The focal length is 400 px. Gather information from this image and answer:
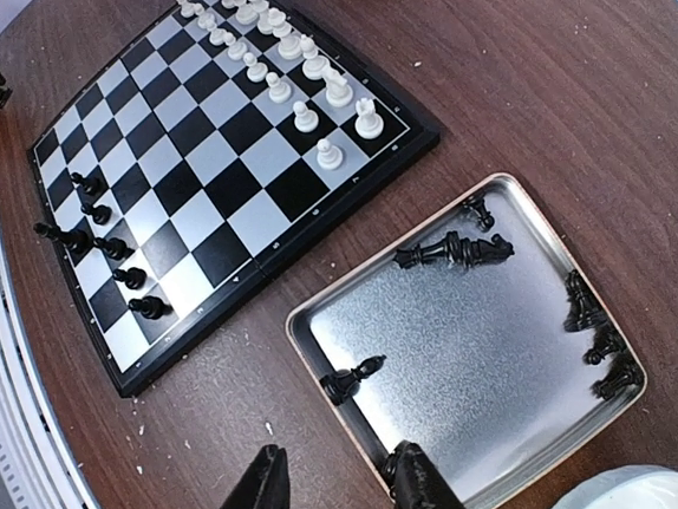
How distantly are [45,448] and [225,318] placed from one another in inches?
9.20

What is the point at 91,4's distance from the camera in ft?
1.242

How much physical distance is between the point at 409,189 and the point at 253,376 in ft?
0.511

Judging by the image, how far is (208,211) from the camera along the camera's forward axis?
10.12 inches

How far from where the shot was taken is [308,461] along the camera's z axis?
9.02 inches

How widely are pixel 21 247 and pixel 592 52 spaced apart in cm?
54.3

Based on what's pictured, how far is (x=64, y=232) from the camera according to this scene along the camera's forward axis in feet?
0.843

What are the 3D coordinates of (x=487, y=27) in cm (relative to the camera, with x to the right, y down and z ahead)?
(11.7, -17.8, 26.7)

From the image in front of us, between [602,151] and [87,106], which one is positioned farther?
[87,106]

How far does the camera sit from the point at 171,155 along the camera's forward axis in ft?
0.895

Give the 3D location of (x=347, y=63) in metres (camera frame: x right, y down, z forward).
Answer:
(0.006, -0.135, 0.261)

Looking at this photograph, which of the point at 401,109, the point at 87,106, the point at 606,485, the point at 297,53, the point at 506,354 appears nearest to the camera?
the point at 606,485

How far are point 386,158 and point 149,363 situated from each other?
0.206 metres

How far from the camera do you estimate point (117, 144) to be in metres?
0.287

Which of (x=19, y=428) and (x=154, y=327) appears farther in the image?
(x=19, y=428)

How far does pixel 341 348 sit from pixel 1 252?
369 mm

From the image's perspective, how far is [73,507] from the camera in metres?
0.249

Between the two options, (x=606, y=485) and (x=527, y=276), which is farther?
(x=527, y=276)

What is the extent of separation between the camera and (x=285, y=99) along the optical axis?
26.2 centimetres

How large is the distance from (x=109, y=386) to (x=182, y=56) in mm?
276

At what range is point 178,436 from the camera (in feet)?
0.810

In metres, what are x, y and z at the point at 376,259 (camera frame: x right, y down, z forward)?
(0.022, 0.003, 0.235)

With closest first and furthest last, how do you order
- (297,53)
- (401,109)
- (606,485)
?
(606,485) → (401,109) → (297,53)
